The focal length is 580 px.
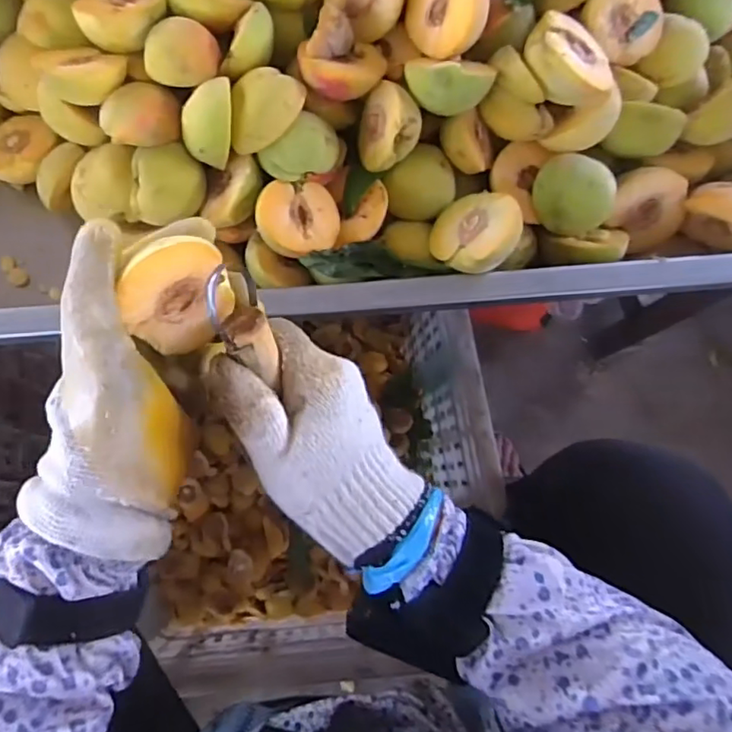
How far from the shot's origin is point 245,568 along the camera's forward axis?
0.633m

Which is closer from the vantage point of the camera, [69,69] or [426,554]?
[426,554]

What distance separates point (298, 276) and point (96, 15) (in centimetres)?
22.3

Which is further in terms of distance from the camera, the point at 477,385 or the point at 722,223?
the point at 477,385

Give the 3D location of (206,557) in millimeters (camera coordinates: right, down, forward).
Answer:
(-175, 200, 640)

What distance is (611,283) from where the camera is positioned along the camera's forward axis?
0.410 meters

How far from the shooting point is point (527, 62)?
37.0cm

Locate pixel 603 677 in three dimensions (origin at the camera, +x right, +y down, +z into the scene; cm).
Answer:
(10.4, 13.6, 29.2)

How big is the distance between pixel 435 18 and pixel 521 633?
36.9 centimetres

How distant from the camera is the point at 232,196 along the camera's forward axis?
0.372 meters

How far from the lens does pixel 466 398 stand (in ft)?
1.923

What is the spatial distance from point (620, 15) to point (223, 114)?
293mm

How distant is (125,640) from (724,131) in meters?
0.529

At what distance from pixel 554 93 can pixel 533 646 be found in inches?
12.64

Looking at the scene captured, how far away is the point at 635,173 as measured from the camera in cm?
44.6

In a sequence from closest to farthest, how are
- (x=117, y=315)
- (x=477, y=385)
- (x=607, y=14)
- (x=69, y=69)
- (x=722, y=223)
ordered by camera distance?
(x=117, y=315)
(x=69, y=69)
(x=607, y=14)
(x=722, y=223)
(x=477, y=385)

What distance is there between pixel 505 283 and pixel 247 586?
42.9cm

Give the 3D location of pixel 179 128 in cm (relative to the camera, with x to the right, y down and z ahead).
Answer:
(-13.0, -16.6, 36.8)

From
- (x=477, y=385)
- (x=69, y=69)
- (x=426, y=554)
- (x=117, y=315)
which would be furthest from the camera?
(x=477, y=385)

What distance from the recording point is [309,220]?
0.389m

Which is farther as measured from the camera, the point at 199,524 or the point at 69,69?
the point at 199,524

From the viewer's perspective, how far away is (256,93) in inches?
13.75

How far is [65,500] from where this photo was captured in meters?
0.240
